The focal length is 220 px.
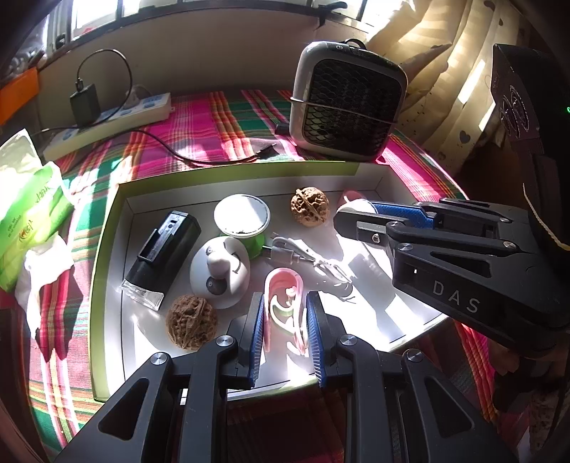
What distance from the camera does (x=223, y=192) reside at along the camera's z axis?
166 mm

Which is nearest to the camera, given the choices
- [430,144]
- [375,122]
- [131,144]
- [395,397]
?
[395,397]

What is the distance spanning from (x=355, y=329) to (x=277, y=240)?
0.08 meters

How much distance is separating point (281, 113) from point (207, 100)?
140 millimetres

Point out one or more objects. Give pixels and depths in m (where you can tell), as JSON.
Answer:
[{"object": "pink oval clip", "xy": [285, 285], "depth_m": 0.124}, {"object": "white cable", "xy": [306, 256]}, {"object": "white round gadget", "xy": [219, 272], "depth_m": 0.115}, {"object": "green tissue pack", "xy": [25, 199]}]

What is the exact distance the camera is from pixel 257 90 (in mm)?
368

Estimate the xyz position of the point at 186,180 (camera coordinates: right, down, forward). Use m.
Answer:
(-0.073, -0.046, 0.146)

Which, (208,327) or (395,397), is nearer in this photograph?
(395,397)

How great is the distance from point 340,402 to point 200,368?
0.301ft

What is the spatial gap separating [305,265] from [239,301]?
2.01 inches

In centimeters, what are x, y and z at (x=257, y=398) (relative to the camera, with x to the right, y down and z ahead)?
(-1.1, 6.4, 7.3)

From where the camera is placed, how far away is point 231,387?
65 mm

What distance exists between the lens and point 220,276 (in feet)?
0.38

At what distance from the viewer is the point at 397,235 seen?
9.4cm

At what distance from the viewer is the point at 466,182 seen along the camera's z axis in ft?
2.15

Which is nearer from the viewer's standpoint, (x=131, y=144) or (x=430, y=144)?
(x=131, y=144)

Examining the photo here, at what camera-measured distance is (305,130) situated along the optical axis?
8.23 inches

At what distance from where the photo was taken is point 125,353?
0.309ft
